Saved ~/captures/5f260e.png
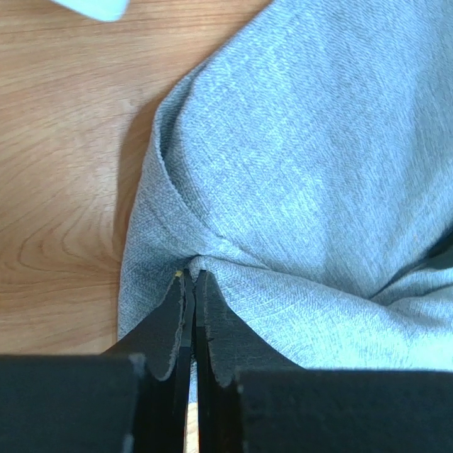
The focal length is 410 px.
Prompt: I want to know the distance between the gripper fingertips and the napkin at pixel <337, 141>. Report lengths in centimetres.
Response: 8.9 cm.

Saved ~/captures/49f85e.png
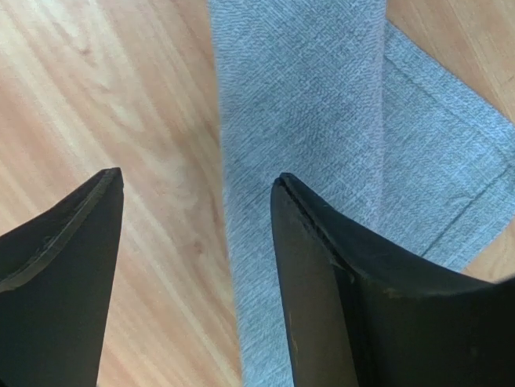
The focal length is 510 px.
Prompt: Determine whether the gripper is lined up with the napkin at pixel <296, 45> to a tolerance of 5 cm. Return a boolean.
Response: True

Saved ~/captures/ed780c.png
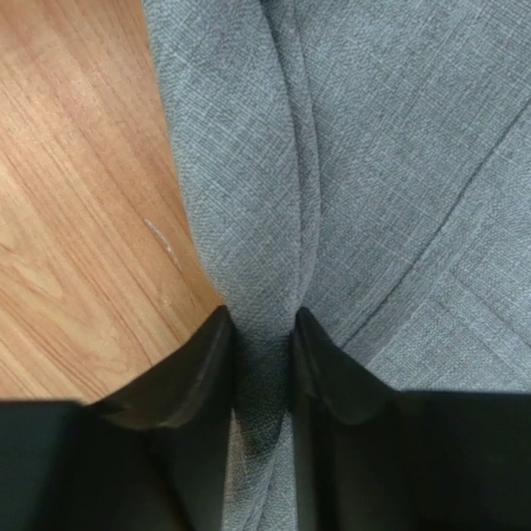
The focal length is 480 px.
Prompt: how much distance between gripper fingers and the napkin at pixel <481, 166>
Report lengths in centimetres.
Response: 8.2 cm.

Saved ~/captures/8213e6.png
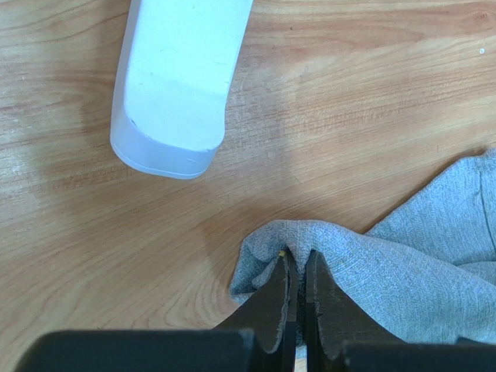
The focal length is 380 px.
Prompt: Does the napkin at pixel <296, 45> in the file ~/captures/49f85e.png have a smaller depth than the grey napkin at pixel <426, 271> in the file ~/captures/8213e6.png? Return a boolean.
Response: True

